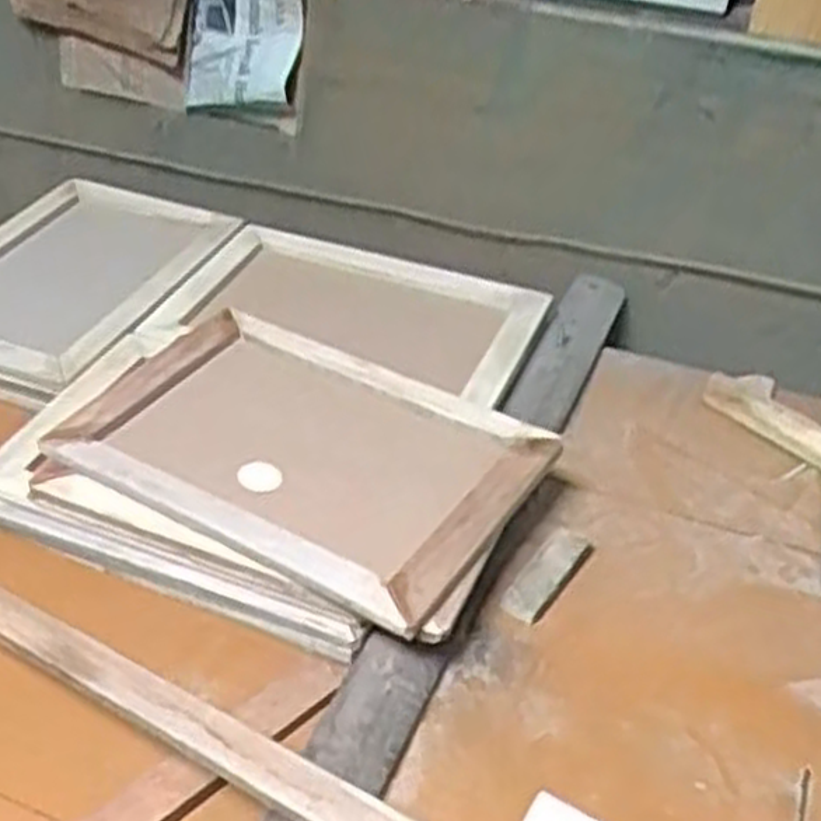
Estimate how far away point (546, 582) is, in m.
0.741
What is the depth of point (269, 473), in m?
0.754
